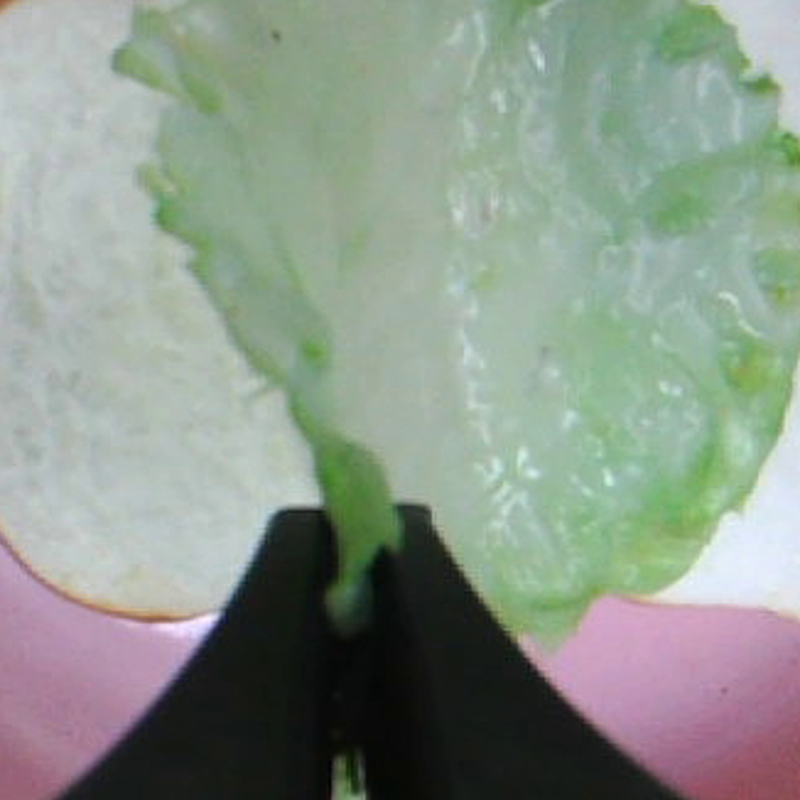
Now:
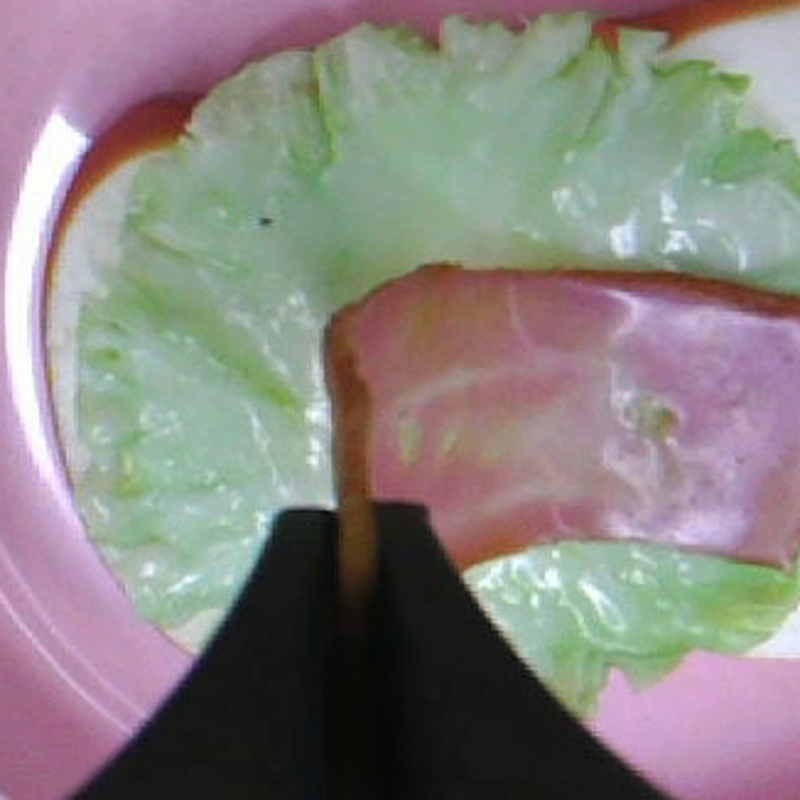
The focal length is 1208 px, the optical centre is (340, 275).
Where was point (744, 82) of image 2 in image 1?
out of view
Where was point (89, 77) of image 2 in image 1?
out of view
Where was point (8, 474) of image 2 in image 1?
out of view
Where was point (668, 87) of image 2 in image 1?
out of view
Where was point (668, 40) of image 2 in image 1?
out of view
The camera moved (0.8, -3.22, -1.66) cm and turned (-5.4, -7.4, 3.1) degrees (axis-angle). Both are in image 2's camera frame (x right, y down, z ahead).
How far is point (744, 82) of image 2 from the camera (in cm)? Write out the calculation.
Same point in image 1: out of view, so can't triangulate
Depth by eye ≈ 16.4 cm
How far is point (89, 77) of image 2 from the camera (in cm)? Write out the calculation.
Same point in image 1: out of view, so can't triangulate
Depth by eye ≈ 17.9 cm
